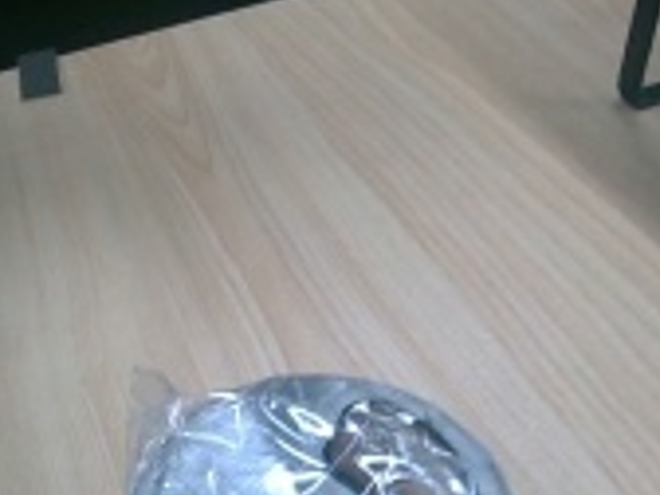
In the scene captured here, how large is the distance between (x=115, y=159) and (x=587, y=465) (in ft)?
1.020

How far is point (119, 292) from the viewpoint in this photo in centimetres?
40.0

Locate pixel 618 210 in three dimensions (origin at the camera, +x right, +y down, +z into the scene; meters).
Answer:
(0.136, -0.017, 0.426)

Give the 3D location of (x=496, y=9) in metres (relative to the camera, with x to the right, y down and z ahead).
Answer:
(0.110, -0.158, 0.608)

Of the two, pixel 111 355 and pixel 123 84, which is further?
pixel 123 84

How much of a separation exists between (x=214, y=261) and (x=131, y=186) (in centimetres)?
8.6

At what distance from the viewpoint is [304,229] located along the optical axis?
430 mm

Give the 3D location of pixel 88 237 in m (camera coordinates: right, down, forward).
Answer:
(-0.125, -0.005, 0.436)

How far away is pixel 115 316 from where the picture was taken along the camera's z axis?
1.273ft

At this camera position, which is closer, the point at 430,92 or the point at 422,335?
the point at 422,335

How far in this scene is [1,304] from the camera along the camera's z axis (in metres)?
0.396

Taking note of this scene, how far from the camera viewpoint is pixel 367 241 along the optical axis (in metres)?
0.419

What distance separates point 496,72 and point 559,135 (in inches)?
3.02

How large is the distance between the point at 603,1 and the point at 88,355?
16.78 inches

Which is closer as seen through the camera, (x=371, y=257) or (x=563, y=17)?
(x=371, y=257)

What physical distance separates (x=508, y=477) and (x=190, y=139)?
0.287m

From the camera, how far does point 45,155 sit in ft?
1.636

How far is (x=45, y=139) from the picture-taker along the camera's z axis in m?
0.515

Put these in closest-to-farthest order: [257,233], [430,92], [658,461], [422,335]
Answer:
[658,461] < [422,335] < [257,233] < [430,92]

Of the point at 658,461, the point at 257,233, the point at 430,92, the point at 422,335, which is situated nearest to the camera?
the point at 658,461

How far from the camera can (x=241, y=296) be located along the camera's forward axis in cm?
39.3

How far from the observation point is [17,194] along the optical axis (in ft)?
1.533

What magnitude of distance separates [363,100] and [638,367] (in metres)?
0.248
